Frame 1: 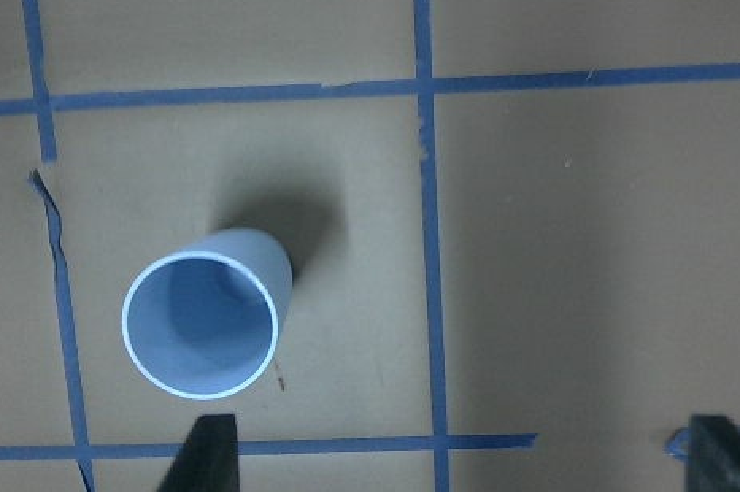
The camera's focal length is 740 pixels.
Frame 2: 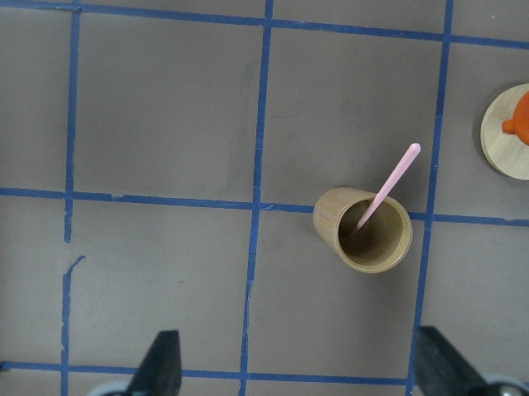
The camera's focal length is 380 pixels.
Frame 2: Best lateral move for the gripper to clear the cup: left.
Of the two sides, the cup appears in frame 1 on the left.
